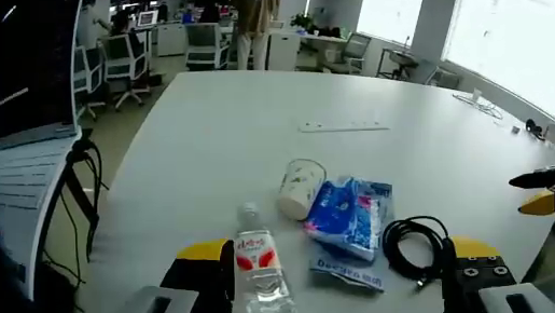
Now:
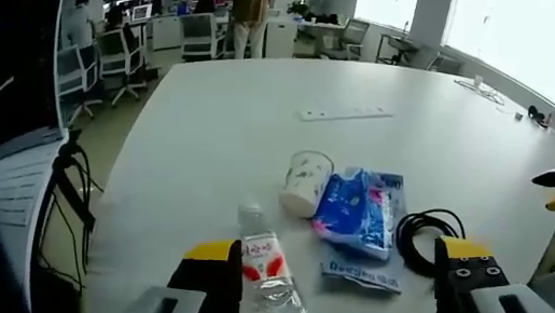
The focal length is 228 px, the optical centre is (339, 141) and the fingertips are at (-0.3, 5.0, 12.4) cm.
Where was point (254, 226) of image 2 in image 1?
[251, 224]
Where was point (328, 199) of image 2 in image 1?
[320, 203]
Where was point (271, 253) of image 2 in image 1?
[264, 247]
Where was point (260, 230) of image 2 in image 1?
[255, 227]
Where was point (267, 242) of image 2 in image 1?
[261, 237]
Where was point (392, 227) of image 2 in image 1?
[379, 231]
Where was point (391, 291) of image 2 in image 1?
[375, 289]
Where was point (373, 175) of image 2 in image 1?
[363, 183]
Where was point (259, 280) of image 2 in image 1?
[251, 269]
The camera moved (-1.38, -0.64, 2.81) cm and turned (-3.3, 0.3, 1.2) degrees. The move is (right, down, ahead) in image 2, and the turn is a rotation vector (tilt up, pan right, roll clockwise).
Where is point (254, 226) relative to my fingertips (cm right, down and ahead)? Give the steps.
Match in image 1: (251, 224)
Lens distortion: too large to triangulate
Depth ≈ 23.4 cm
Right of the camera ≈ -9.6 cm
Down from the camera ≈ 9.6 cm
Offset = (right, down, depth) - fingertips = (-9.6, 9.6, 23.4) - (-0.3, 5.0, 12.4) = (-9.3, 4.6, 11.0) cm
Would the fingertips close on that exact spot? no
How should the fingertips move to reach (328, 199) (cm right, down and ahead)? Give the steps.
Match in image 1: (320, 203)
Lens distortion: small
Without the rotation = (320, 203) rotated by (3.3, -0.3, -1.2) degrees = (320, 190)
Shift in y = 190 - 199 = -9 px, too small to triangulate
Depth ≈ 31.6 cm
Right of the camera = (x - centre x) × depth / focal length = (328 - 339) × 31.6 / 228 = -1.5 cm
Down from the camera = (y - centre y) × depth / focal length = (199 - 141) × 31.6 / 228 = 8.0 cm
Offset = (right, down, depth) - fingertips = (-1.5, 8.0, 31.6) - (-0.3, 5.0, 12.4) = (-1.2, 3.0, 19.2) cm
Would the fingertips close on that exact spot? no
